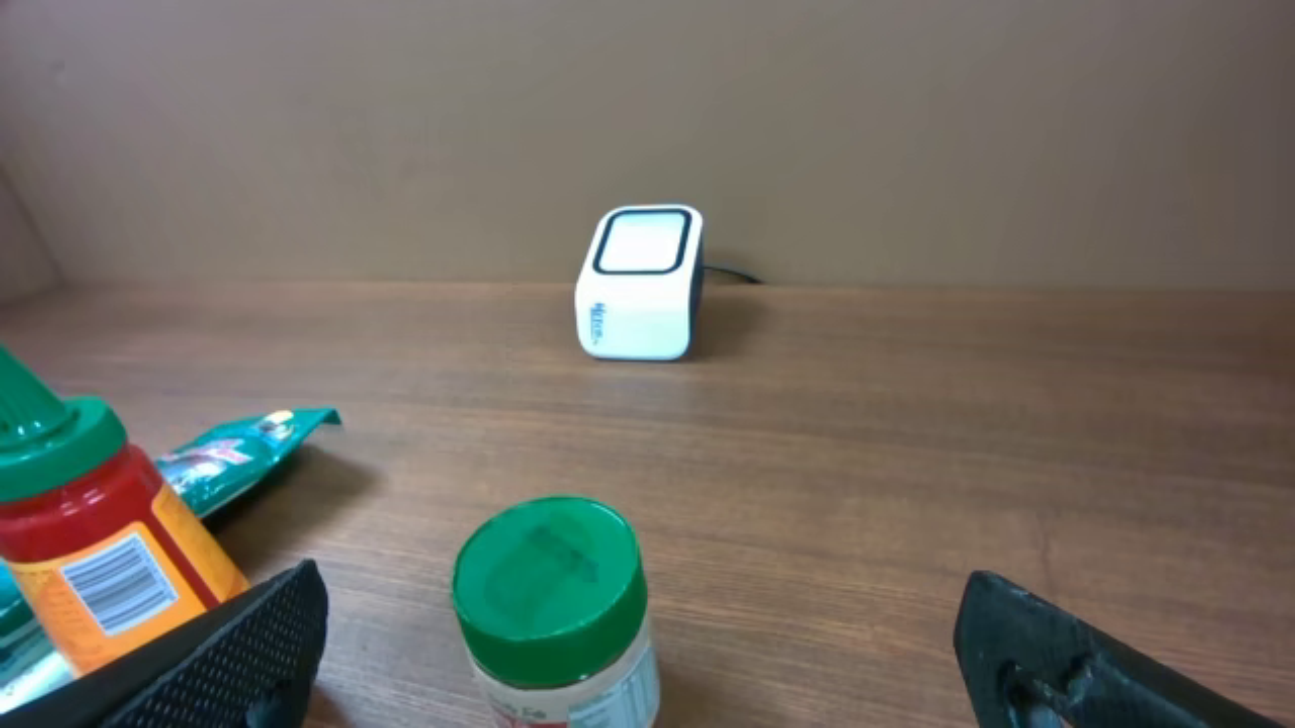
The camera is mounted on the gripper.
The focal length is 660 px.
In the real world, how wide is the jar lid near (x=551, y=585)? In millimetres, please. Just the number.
60
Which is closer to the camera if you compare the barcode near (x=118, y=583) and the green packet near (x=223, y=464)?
barcode
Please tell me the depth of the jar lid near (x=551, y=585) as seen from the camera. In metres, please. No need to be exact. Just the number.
0.21
